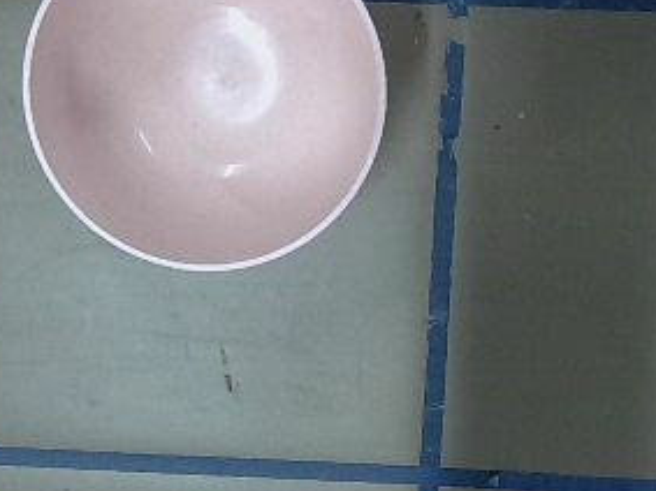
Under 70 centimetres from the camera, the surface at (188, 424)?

yes

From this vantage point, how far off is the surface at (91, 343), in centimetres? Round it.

54

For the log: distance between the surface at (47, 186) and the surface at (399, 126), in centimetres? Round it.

17

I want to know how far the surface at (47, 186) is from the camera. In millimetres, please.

519

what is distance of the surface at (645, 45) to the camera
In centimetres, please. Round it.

49

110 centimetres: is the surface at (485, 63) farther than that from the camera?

no

